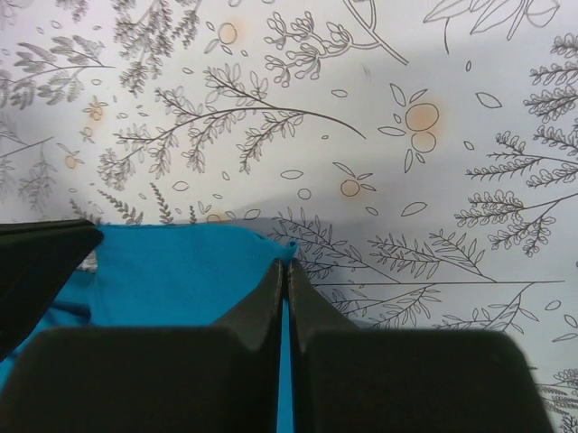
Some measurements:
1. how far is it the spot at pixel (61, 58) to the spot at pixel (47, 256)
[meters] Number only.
0.113
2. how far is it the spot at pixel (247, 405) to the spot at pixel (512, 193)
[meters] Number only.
0.135
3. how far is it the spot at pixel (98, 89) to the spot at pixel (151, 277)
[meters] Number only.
0.112
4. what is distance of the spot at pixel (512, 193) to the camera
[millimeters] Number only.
140
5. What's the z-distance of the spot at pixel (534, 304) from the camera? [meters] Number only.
0.150
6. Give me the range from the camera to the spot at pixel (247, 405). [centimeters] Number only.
5.1
